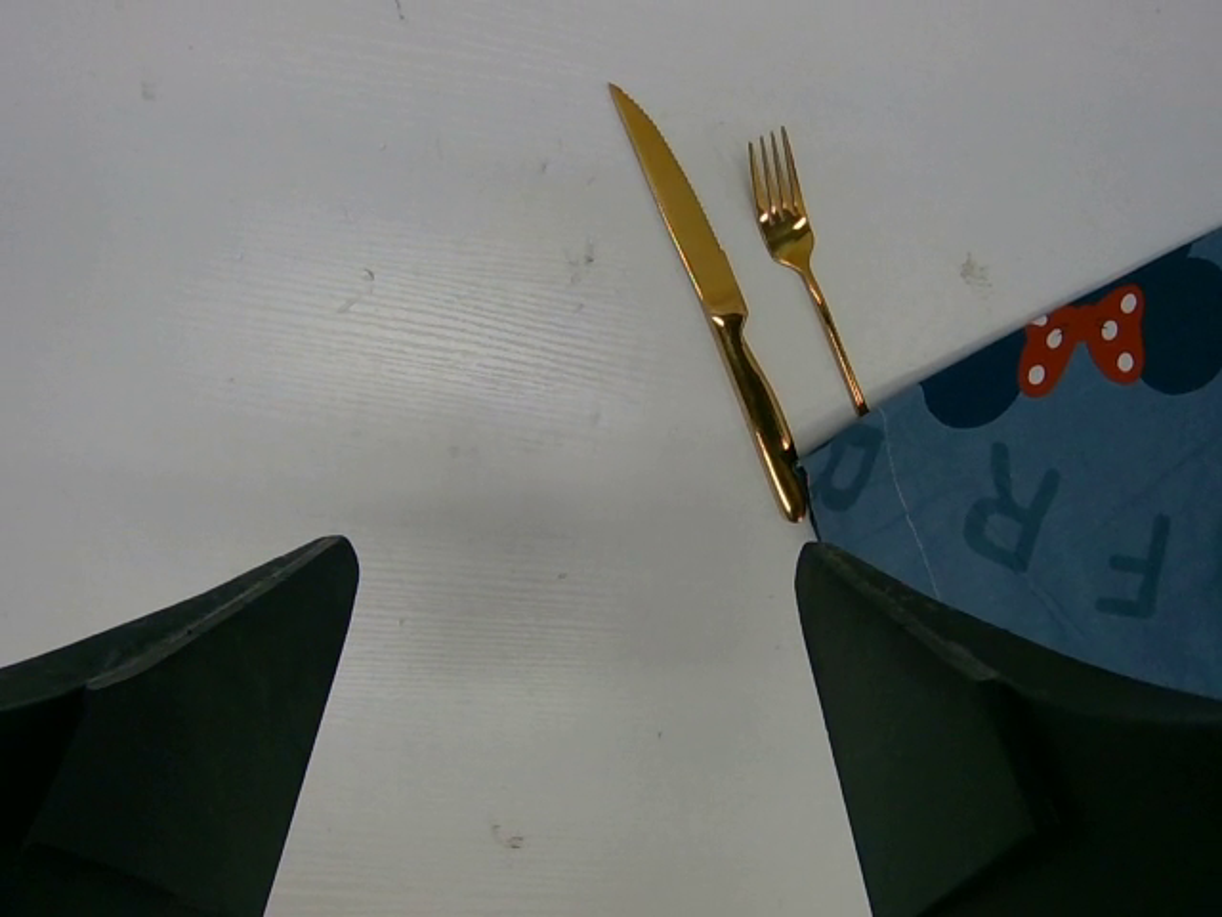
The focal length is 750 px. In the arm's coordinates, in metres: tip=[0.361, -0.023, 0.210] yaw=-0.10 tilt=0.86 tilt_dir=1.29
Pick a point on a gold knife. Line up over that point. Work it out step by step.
Gold knife: pixel (707, 289)
Where the gripper would land: (505, 492)
Offset right in the picture ≈ 0.091 m
Offset up in the picture ≈ 0.093 m
Picture right, in the arm's axes = (cos(yaw), sin(yaw)) = (cos(-0.10), sin(-0.10)) = (0.995, -0.100)
Picture up, in the arm's axes = (-sin(yaw), cos(yaw)) = (0.100, 0.995)
Move = offset right × picture right + offset up × picture up = 0.091 × (0.995, -0.100) + 0.093 × (0.100, 0.995) = (0.100, 0.083) m
Goal = tip + move = (0.361, -0.023) + (0.100, 0.083) = (0.461, 0.060) m
Length of the move = √(0.100² + 0.083²) = 0.130 m
Lined up before the move (within 0.02 m)? 0.130 ≥ 0.02, so no
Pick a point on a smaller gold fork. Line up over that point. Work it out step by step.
Smaller gold fork: pixel (802, 258)
Where the gripper would land: (505, 492)
Offset right in the picture ≈ 0.138 m
Offset up in the picture ≈ 0.109 m
Picture right, in the arm's axes = (cos(yaw), sin(yaw)) = (cos(-0.10), sin(-0.10)) = (0.995, -0.100)
Picture up, in the arm's axes = (-sin(yaw), cos(yaw)) = (0.100, 0.995)
Move = offset right × picture right + offset up × picture up = 0.138 × (0.995, -0.100) + 0.109 × (0.100, 0.995) = (0.148, 0.095) m
Goal = tip + move = (0.361, -0.023) + (0.148, 0.095) = (0.509, 0.072) m
Length of the move = √(0.148² + 0.095²) = 0.176 m
Lined up before the move (within 0.02 m)? 0.176 ≥ 0.02, so no
